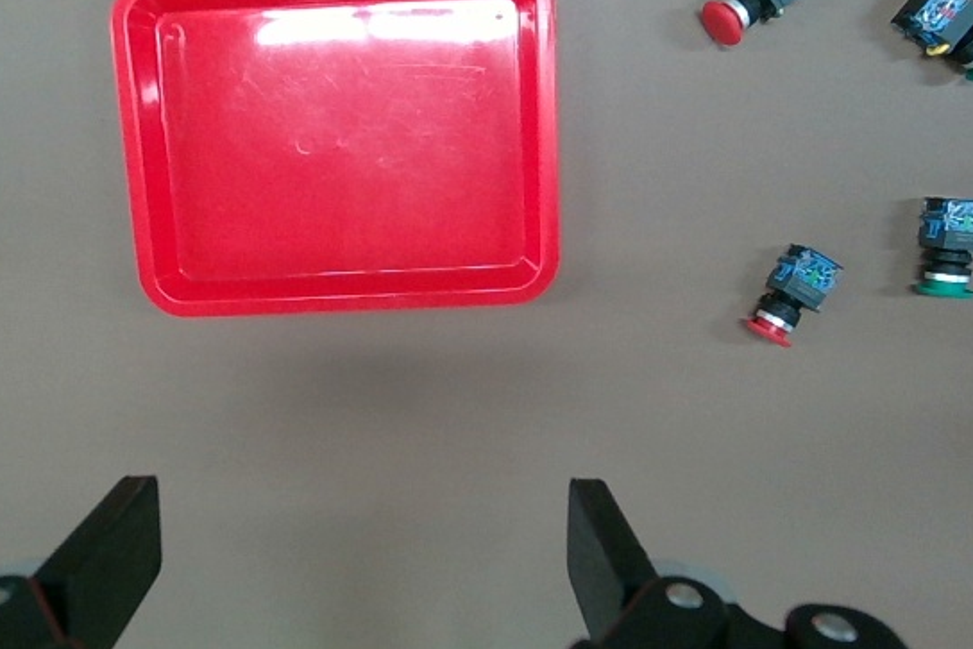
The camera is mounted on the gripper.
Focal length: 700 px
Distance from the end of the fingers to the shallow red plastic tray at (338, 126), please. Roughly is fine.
Approximately 416 mm.
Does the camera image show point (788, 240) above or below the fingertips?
Above.
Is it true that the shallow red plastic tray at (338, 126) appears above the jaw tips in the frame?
Yes.
